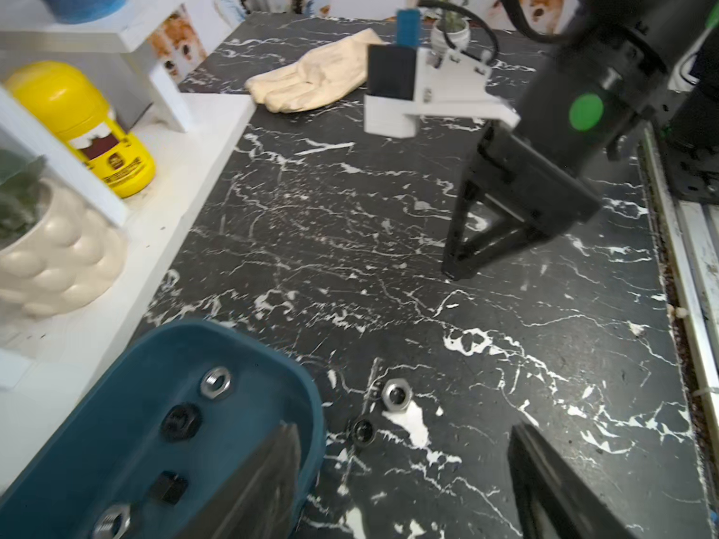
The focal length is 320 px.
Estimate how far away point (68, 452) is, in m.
0.22
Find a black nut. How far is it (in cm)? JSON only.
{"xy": [183, 420], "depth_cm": 26.2}
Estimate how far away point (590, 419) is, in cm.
25.6
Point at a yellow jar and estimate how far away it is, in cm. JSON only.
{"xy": [50, 86], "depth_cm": 29.2}
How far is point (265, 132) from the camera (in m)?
0.45
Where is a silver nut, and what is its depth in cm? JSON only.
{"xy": [218, 379], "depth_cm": 27.9}
